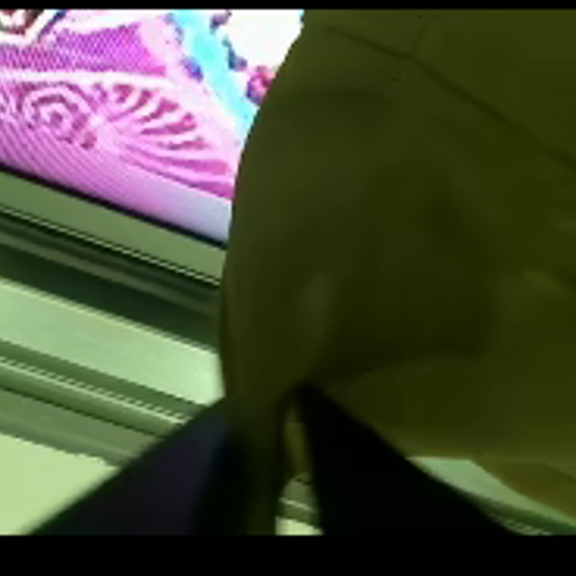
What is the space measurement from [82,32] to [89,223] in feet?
0.18

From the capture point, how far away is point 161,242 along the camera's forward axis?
0.700 feet

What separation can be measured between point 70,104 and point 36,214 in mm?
36

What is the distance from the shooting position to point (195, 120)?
192 millimetres

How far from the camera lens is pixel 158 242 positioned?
0.700 feet

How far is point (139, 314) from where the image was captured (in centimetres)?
22.7

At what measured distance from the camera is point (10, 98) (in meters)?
0.20

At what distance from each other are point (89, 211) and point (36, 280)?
3.1 centimetres

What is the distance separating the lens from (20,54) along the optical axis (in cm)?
18.8

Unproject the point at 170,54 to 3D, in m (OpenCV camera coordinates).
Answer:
(-0.028, -0.057, 0.181)

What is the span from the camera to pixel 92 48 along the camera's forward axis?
0.602 ft

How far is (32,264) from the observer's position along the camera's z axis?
0.729 feet

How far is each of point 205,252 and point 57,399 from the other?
0.09 meters

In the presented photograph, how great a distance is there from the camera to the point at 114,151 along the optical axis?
0.20m

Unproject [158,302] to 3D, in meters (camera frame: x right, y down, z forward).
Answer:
(-0.039, 0.004, 0.224)

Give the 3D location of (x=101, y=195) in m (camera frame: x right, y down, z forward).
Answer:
(-0.053, -0.026, 0.210)

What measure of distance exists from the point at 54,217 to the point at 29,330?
4.5cm
